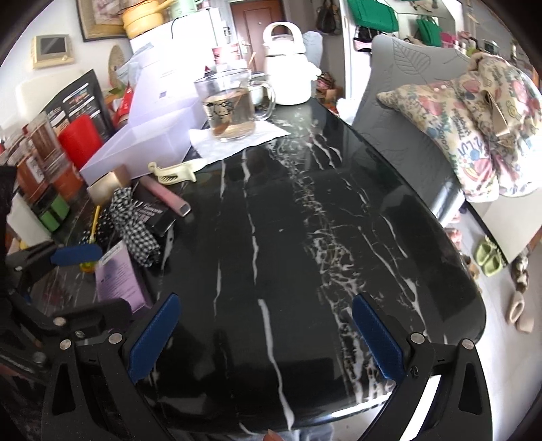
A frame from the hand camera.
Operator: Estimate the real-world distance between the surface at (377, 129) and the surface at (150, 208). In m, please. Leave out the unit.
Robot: 0.504
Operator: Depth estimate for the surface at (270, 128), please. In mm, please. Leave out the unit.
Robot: 318
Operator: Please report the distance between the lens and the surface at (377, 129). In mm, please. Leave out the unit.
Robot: 414
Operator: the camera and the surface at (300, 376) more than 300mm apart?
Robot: No.
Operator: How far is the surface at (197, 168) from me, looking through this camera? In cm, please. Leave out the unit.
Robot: 25.6
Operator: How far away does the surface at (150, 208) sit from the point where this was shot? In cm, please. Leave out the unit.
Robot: 20.1
